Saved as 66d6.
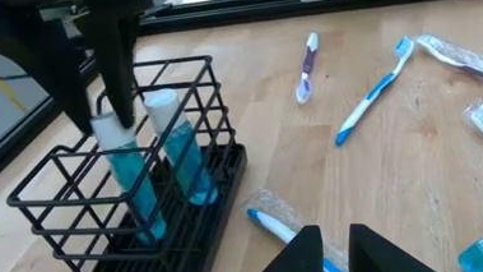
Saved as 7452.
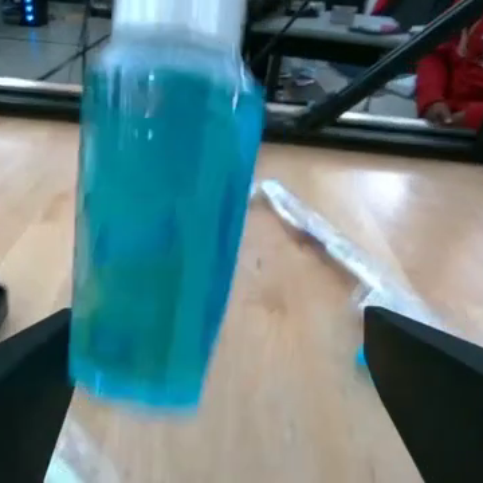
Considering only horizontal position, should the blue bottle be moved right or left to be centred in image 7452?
Right
